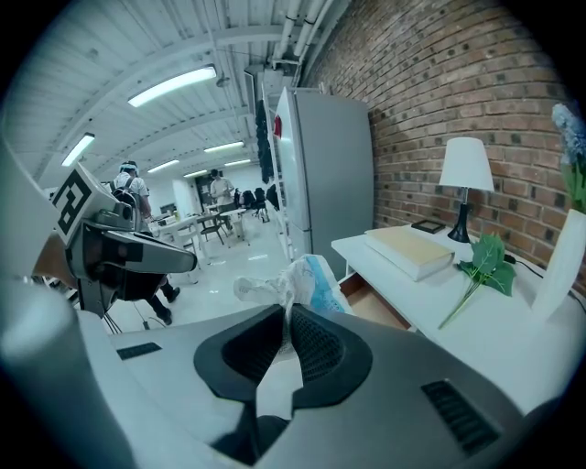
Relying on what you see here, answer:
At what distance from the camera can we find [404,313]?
0.184 m

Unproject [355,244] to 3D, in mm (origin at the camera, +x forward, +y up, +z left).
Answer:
(451, -32, -222)

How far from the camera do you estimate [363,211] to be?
2.924 feet

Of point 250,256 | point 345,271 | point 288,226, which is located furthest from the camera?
point 250,256

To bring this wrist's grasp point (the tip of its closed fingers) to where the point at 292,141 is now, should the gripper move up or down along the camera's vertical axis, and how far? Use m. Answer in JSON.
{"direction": "up", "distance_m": 0.562}

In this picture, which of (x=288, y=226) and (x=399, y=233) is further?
(x=288, y=226)

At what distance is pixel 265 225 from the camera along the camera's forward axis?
3.678m

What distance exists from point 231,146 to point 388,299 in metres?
4.831

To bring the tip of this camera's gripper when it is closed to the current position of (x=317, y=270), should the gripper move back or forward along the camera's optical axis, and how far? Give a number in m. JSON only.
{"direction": "forward", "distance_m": 0.028}

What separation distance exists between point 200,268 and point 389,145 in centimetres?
254.7

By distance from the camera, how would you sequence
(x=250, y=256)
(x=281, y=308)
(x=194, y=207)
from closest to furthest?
1. (x=281, y=308)
2. (x=250, y=256)
3. (x=194, y=207)

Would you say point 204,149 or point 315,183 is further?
point 204,149

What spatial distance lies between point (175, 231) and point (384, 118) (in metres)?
2.132

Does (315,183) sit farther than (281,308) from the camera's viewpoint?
Yes

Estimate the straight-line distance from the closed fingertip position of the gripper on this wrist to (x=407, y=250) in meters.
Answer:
0.347

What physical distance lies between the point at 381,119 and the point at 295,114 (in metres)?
0.585

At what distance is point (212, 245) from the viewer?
8.780ft

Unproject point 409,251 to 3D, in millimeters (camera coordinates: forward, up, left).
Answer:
(277, -40, -290)

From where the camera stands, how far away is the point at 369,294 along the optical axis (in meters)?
0.486

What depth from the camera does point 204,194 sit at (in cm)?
386.9

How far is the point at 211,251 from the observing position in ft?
7.955

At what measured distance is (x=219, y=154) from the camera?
3610 millimetres

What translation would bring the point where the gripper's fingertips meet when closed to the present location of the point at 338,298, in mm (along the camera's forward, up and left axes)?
(13, -6, -51)

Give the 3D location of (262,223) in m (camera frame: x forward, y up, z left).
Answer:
(4.043, 0.353, 0.858)

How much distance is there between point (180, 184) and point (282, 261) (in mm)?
4281

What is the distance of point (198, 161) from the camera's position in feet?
11.514

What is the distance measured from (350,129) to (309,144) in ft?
0.991
